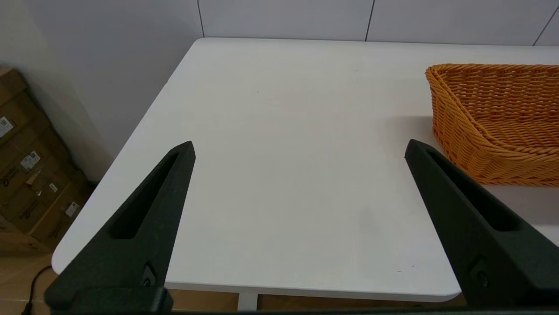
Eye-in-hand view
Question: Ranking the surface at (305, 120) and the surface at (351, 62) by distance from the camera, which comes out farther?
Answer: the surface at (351, 62)

Question: How far does the camera sit from the desk at (280, 131) (cm)?
Answer: approx. 43.4 centimetres

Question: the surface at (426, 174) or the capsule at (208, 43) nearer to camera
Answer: There isn't a capsule in this view.

